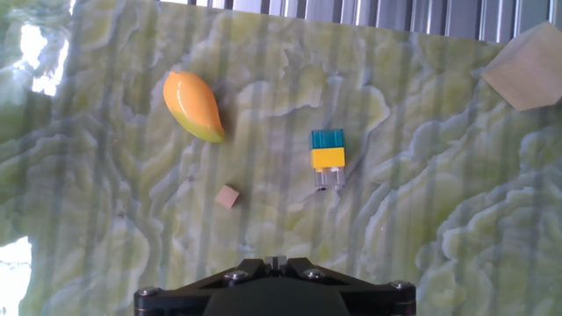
Query: Where along the depth axis is pixel (536,59), counting from the camera?
Result: 375mm, roughly.
Query: What distance is there between pixel (487,153) and pixel (242,49)?
Result: Close to 291mm.
Query: distance pixel (529,158) and pixel (492,232)
Result: Estimated: 91mm.
Query: What is the distance between the camera and pixel (492,232)?
Result: Approximately 434mm.
Query: How far from the camera would you say pixel (491,149) is?
Result: Roughly 436mm.
Query: How far does pixel (31,93) sit from pixel (491,149)?
Result: That's roughly 500mm.
Query: Tell me the distance from the viewpoint to pixel (242,49).
Result: About 433mm.
